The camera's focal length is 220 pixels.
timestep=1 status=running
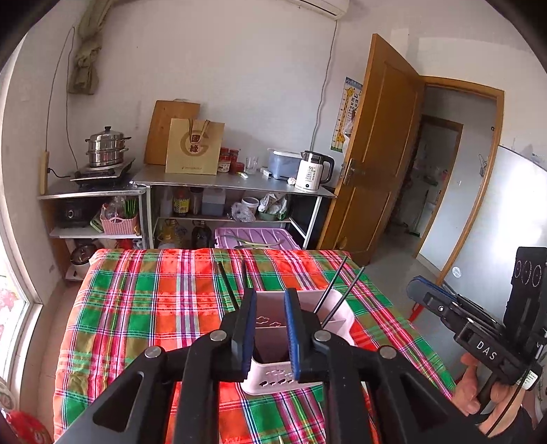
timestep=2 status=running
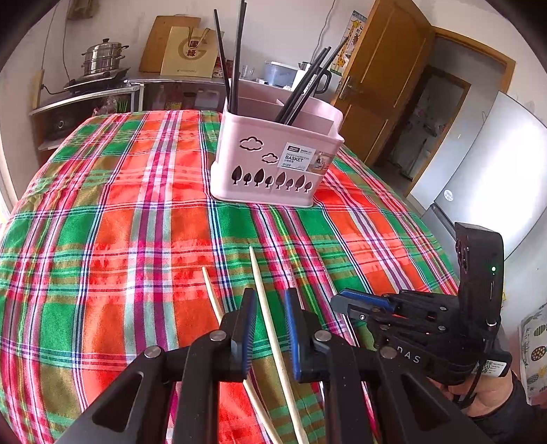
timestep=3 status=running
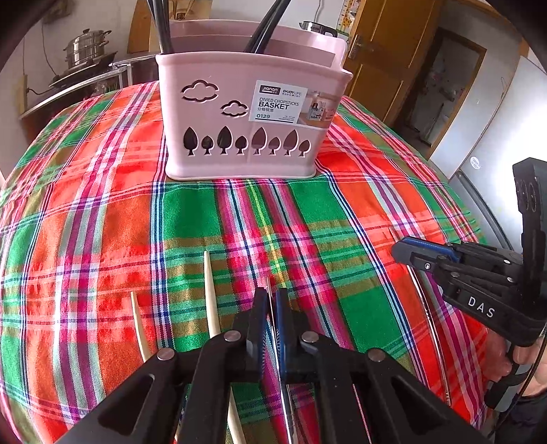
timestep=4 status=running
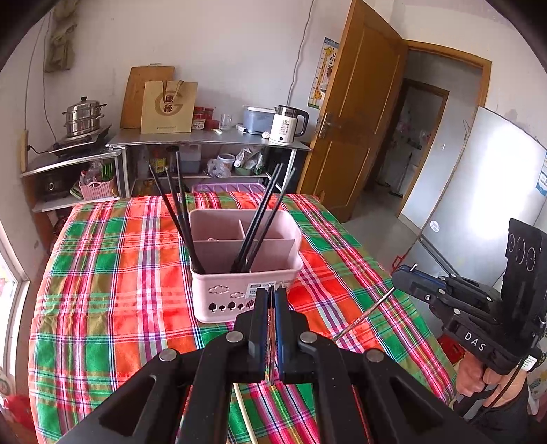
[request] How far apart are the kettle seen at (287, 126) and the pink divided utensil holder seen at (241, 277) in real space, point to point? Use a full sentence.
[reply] The pink divided utensil holder seen at (241, 277) lies at a distance from the kettle seen at (287, 126) of about 113.0 centimetres.
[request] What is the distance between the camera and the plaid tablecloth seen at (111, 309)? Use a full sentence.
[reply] The plaid tablecloth seen at (111, 309) is at a depth of 24.5 centimetres.
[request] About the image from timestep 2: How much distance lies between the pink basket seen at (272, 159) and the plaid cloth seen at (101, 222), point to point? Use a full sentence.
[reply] The direct distance between the pink basket seen at (272, 159) and the plaid cloth seen at (101, 222) works out to 20.8 centimetres.
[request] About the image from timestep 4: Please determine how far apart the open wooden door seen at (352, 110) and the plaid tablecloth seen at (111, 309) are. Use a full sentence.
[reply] The straight-line distance between the open wooden door seen at (352, 110) and the plaid tablecloth seen at (111, 309) is 162.8 centimetres.
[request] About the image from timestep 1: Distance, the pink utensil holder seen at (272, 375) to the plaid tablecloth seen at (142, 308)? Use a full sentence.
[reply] Measured point to point, the pink utensil holder seen at (272, 375) and the plaid tablecloth seen at (142, 308) are 28.0 centimetres apart.
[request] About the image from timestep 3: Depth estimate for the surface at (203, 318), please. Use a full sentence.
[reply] Seen from the camera, the surface at (203, 318) lies at a depth of 10.8 centimetres.
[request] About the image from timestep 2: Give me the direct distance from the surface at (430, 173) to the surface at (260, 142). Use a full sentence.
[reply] The distance from the surface at (430, 173) to the surface at (260, 142) is 297.1 centimetres.
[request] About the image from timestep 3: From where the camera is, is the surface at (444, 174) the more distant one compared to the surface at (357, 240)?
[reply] yes
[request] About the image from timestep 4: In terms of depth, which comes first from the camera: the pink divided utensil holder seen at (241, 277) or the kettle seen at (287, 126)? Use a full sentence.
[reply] Out of the pink divided utensil holder seen at (241, 277) and the kettle seen at (287, 126), closest to the camera is the pink divided utensil holder.
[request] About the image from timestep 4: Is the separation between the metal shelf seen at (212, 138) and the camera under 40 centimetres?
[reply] no
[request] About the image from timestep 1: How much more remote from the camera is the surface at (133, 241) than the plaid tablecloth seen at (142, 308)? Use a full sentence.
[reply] From the camera, the surface at (133, 241) is more distant than the plaid tablecloth seen at (142, 308) by 83.3 centimetres.
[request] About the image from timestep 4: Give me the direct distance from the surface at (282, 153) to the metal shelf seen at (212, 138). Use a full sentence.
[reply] Going straight from the surface at (282, 153) to the metal shelf seen at (212, 138) covers 59.4 centimetres.
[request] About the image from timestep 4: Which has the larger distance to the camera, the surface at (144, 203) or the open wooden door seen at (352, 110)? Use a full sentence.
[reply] In terms of distance to the camera, between the surface at (144, 203) and the open wooden door seen at (352, 110) the larger belongs to the open wooden door seen at (352, 110).
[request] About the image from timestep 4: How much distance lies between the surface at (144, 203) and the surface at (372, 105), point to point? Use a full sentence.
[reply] The distance of the surface at (144, 203) from the surface at (372, 105) is about 166.2 centimetres.
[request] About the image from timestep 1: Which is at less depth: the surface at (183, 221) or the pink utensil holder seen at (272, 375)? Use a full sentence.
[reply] Looking at the surface at (183, 221) and the pink utensil holder seen at (272, 375), what sits nearer the lens is the pink utensil holder seen at (272, 375).
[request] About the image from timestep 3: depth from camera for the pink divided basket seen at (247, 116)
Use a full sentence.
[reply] In camera coordinates, the pink divided basket seen at (247, 116) has a depth of 14.8 centimetres.
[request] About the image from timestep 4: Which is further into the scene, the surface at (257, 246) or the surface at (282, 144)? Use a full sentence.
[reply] Of the two, the surface at (257, 246) and the surface at (282, 144), the farther is the surface at (282, 144).
